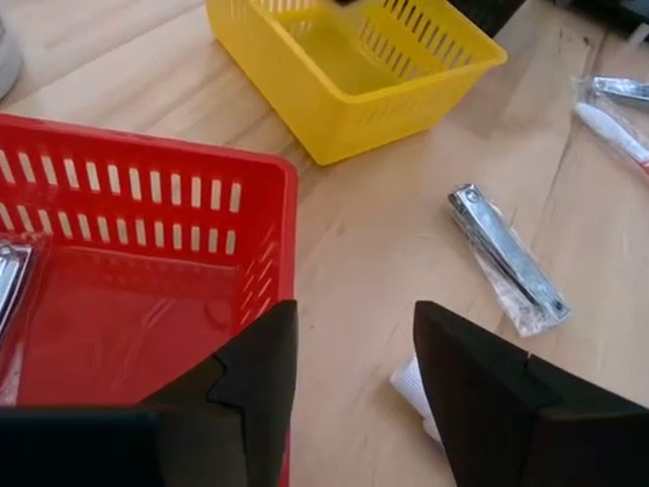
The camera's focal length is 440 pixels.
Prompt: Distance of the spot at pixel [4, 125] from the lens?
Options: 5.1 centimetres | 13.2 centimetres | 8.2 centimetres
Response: 13.2 centimetres

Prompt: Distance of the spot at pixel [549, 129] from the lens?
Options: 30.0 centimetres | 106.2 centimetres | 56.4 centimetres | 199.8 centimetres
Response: 30.0 centimetres

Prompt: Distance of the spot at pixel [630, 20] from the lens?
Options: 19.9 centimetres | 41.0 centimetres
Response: 41.0 centimetres

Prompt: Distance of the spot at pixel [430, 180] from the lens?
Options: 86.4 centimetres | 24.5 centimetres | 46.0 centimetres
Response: 24.5 centimetres

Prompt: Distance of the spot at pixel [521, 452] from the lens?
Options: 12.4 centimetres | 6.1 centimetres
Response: 6.1 centimetres

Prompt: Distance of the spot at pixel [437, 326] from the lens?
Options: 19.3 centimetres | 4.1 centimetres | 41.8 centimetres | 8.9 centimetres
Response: 8.9 centimetres

